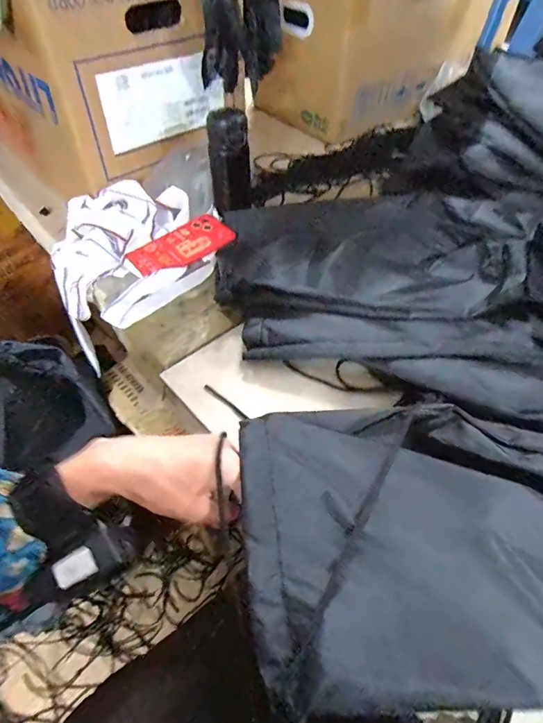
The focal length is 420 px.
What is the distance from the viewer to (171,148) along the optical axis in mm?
661

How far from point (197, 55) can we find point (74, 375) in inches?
22.57

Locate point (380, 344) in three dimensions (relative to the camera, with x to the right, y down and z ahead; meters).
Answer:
(0.123, -0.019, 0.469)

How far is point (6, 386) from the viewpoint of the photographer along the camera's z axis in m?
0.752

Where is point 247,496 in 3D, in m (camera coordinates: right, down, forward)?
(-0.018, 0.102, 0.313)

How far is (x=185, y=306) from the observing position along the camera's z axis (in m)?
0.583

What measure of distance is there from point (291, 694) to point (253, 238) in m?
0.558

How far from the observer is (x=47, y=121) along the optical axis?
0.726m

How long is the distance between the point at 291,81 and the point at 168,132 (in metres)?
0.376

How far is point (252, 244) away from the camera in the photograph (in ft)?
2.074

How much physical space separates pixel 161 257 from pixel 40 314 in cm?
97.6

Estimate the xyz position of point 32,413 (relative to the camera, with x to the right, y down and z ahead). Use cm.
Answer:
(-44.9, 9.9, 78.3)

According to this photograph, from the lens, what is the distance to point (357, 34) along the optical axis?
28.68 inches

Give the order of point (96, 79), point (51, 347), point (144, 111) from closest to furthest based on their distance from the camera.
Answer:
point (96, 79) < point (144, 111) < point (51, 347)

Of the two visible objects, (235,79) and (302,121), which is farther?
(302,121)

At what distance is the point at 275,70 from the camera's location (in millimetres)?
872

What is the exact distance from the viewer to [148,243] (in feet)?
2.087

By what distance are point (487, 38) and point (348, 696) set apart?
3.100 feet

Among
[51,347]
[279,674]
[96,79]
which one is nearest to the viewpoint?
[279,674]

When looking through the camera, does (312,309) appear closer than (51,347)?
Yes

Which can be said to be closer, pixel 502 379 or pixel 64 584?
pixel 64 584

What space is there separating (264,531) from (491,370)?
0.297 metres

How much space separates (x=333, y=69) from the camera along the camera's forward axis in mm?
787
